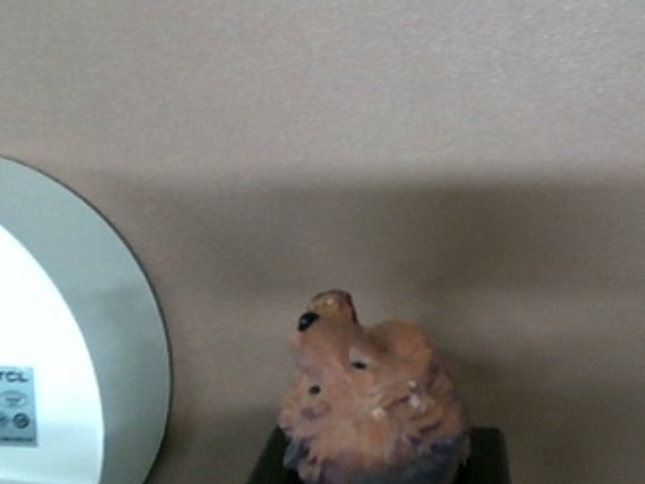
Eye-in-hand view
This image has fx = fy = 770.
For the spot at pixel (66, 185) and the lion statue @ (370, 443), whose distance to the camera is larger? spot at pixel (66, 185)
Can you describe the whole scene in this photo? An orange-brown animal figurine with a dark nose sits at the bottom of the view, with something black behind or beneath it. On the left is part of a round, pale object with a small label reading TCL. A plain beige surface with a soft, wide shadow fills the background.
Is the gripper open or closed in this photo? No gripper jaws can be clearly made out, so it isn't possible to tell.
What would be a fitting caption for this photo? A furry-looking animal figurine beside a pale round object against a plain beige background.
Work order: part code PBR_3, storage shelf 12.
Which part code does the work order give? PBR_3
